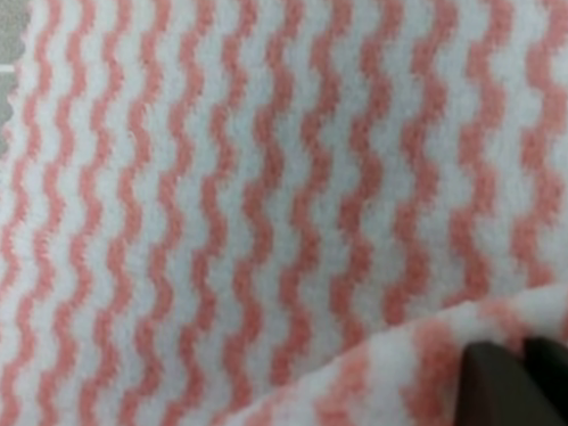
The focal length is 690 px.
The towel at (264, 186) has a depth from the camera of 19.6 centimetres.
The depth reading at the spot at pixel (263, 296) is 18.9 centimetres.
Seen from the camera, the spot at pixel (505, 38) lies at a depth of 18.3 centimetres.
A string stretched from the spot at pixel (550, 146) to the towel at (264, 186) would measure 7.3 centimetres.
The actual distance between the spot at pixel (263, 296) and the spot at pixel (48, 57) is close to 11.2 centimetres.
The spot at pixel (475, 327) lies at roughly 11.9 centimetres from the camera.
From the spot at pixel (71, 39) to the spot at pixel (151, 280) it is 8.8 centimetres.
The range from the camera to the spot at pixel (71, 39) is 22.9 centimetres.
